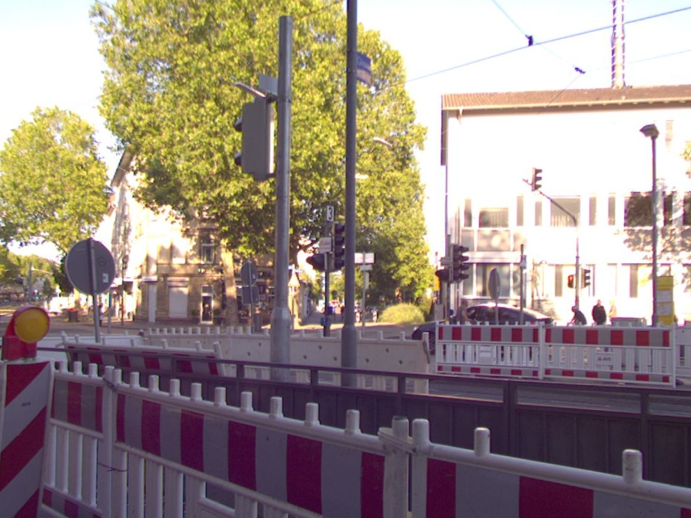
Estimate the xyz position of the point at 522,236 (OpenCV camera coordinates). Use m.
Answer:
(9.57, -1.16, 38.67)

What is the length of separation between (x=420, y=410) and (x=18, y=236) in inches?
2290

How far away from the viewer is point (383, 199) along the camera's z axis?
5495cm

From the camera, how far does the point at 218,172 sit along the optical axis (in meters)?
38.4

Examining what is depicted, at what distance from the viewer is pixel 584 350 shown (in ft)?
45.4

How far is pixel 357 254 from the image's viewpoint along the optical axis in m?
4.97

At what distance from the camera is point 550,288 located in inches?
1530

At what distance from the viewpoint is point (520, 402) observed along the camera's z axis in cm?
1110

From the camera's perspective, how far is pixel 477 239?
38.9 metres

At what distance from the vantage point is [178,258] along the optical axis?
5344cm

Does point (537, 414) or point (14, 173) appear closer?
point (537, 414)

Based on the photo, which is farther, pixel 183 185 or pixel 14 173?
pixel 14 173

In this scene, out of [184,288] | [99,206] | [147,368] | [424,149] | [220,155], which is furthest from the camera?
[99,206]

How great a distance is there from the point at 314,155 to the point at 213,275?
2072 cm

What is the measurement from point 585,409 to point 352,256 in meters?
7.90

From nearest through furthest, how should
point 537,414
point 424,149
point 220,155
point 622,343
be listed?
point 537,414, point 622,343, point 220,155, point 424,149

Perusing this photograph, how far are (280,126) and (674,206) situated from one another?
37041 mm

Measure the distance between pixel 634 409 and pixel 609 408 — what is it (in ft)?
1.66

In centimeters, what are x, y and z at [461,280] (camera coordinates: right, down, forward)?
(345, 64, 2121)

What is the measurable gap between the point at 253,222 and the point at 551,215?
690 inches

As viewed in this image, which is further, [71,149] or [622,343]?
[71,149]

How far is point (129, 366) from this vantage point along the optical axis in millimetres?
5984

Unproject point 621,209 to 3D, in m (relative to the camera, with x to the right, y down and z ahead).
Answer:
(14.53, -2.51, 37.97)
